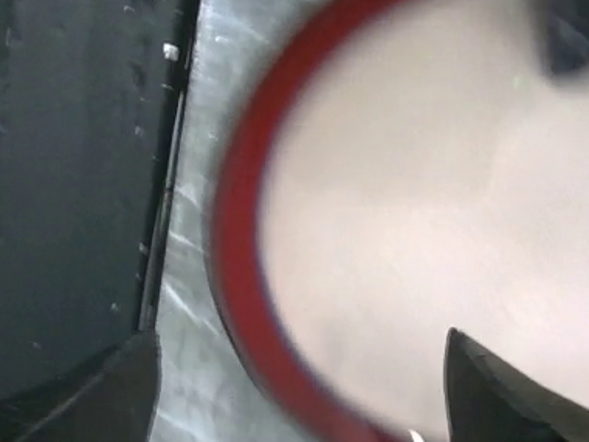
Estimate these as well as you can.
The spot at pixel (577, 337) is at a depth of 23 centimeters.
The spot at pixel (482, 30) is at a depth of 20 centimeters.
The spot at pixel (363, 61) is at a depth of 20 centimeters.
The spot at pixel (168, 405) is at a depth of 26 centimeters.
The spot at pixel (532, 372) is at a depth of 23 centimeters.
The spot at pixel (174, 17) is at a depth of 25 centimeters.
